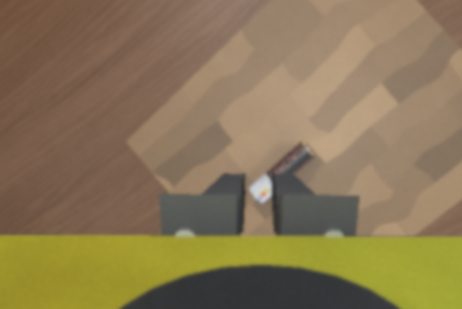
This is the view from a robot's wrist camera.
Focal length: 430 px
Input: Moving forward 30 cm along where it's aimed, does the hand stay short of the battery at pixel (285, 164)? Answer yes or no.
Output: No
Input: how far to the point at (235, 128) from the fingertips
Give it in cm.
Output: 29.6 cm
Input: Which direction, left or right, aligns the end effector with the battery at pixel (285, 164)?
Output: Right
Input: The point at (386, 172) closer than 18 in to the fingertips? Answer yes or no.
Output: Yes
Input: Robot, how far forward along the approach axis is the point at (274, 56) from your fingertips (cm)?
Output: 29.5 cm
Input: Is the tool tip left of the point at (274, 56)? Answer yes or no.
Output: Yes
